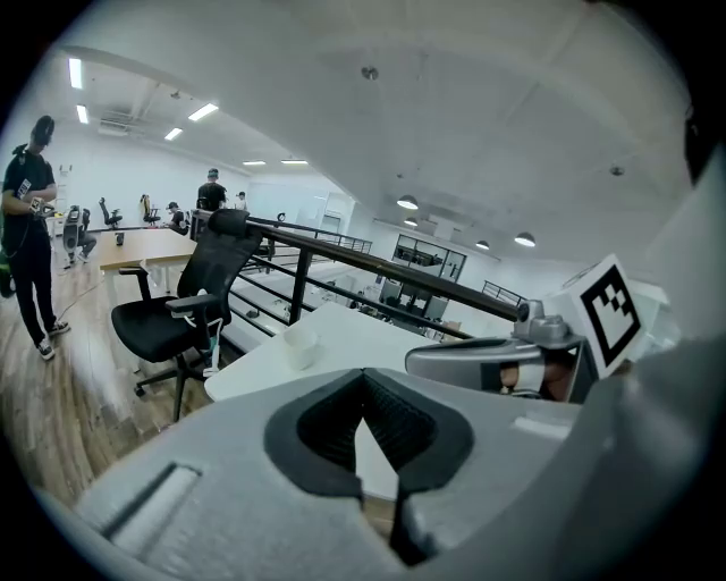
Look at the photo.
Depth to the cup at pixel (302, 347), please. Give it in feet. I'd say 1.2 ft.
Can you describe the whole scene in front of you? I'm in a bright, open office-like space with white walls, a wood-look floor and a dark railing overlooking a lower area. A white table with a white cup on it is just beyond my gripper, with a black office chair and a wooden-topped table to the left. Several people are in the room, including one standing at the far left, and another gripper-like device with a black-and-white marker is on the right.
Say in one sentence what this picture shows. It shows a wide-angle view past gripper jaws toward a white table, an office chair and people in a bright indoor workspace with a railing.
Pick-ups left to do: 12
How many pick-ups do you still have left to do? I have 12 pick-ups left to do.
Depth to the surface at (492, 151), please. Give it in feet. Roughly 7.6 ft.
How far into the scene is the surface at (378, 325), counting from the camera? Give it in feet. Roughly 2.3 ft.
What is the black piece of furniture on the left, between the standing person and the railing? It is a black office chair with armrests and a headrest.
